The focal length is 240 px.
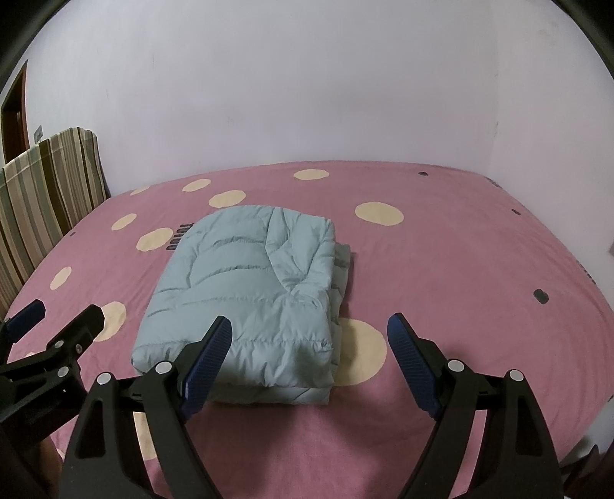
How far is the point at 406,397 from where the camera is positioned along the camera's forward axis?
179 millimetres

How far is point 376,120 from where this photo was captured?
2.496 feet

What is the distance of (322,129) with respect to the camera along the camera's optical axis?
782mm

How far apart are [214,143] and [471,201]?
2.997 ft

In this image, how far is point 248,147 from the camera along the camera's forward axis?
31.81 inches

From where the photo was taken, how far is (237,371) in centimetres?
15.4

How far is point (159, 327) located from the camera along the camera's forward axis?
0.598ft

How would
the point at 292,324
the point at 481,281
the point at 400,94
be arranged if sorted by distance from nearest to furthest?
1. the point at 292,324
2. the point at 481,281
3. the point at 400,94

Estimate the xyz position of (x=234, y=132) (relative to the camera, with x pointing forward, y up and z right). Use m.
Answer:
(0.767, 0.473, -0.294)

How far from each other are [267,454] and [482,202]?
0.724m

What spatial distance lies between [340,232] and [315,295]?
0.226 meters

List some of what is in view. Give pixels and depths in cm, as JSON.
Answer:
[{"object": "sheet", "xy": [480, 276], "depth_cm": 29.9}, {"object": "jacket", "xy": [246, 299], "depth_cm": 20.3}]

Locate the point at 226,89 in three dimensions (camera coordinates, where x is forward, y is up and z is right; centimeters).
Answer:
(66.0, 62.0, -31.5)

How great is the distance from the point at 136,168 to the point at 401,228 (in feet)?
3.616

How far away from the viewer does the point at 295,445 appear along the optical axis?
0.497 feet

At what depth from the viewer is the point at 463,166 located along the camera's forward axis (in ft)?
2.800

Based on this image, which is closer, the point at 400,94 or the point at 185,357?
the point at 185,357
